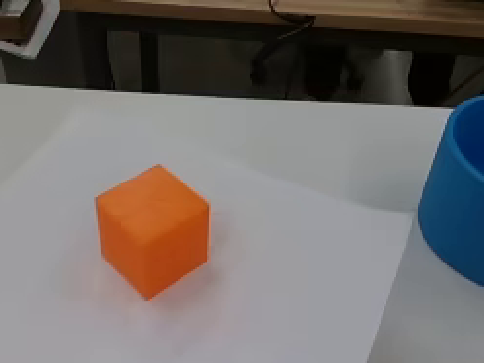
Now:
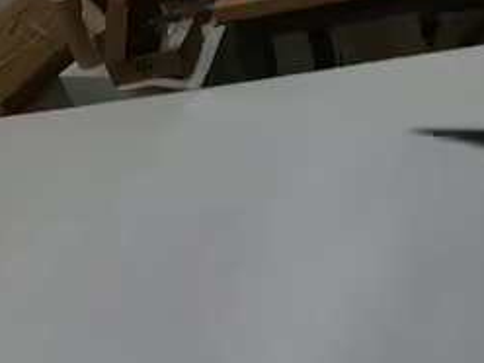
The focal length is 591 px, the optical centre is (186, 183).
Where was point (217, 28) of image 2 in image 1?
[56, 1]
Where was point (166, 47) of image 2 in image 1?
[6, 12]
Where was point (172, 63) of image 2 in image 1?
[11, 28]
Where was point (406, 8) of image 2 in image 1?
[216, 34]
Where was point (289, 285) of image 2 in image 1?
hidden
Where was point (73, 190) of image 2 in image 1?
out of view
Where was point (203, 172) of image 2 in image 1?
[56, 161]
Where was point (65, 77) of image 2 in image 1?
out of view
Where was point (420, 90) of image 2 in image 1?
[209, 125]
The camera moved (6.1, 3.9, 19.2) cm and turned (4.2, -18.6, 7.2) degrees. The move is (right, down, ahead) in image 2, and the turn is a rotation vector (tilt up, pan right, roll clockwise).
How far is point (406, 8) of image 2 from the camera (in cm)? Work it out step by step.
Same point in image 1: (216, 34)
Lens distortion: small
Without the rotation = (216, 34) rotated by (-4.2, 18.6, -7.2) degrees = (398, 56)
Shift in y = 56 − 8 = 48 px
Pixels from centre = 56 − 183 = -127 px
Depth = (focal length × move down − pixels from centre × move ahead) ÷ shift = (591 × 3.9 − (-127) × 19.2) ÷ 48 = (2304.9 − (-2438.4)) ÷ 48 = 4743.3 ÷ 48 = 98.8 cm
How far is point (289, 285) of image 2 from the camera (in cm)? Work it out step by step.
Same point in image 1: hidden, so can't triangulate
Estimated depth ≈ 36.8 cm
